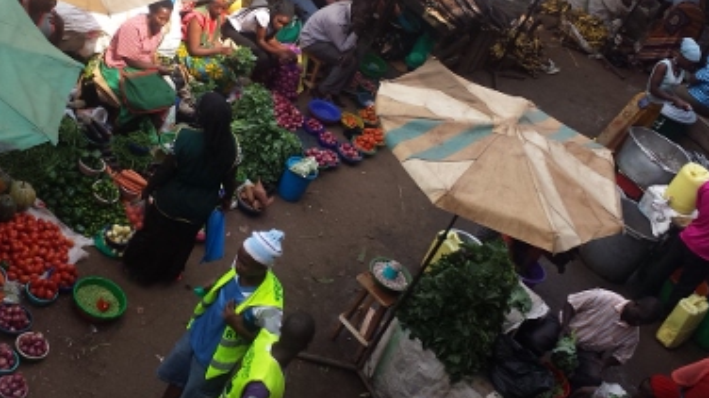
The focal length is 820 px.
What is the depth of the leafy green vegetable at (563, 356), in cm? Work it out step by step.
Endpoints: (566, 334), (566, 374)
Real size ≈ 30.9 cm
Apparent size = 374 - 334 = 40 px
Depth = focal length · real size / apparent size = 820 · 30.9 / 40 = 633.5 cm
